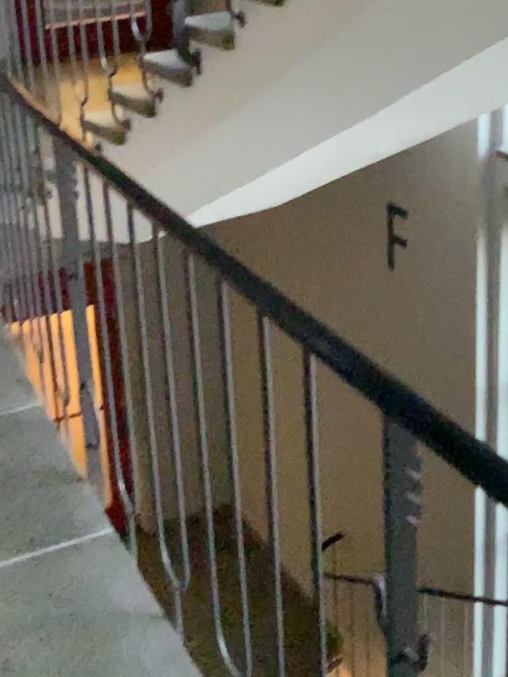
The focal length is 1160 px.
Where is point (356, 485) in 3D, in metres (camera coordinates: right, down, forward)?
(0.12, 0.17, 1.42)

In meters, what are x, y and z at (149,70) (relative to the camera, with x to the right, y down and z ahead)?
(-0.34, -0.86, 3.69)

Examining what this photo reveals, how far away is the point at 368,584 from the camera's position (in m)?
1.45

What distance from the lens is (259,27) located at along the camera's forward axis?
3.07 m

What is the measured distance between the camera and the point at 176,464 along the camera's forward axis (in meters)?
2.12

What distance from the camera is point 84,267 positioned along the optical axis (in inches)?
98.4

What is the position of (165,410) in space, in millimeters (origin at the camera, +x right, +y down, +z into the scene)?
(-160, 127, 2124)

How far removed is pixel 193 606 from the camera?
7.44 ft

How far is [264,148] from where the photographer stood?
365 cm

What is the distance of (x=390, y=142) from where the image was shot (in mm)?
3824

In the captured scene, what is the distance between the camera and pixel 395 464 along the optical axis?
1.40 m

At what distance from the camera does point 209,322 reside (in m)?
1.83
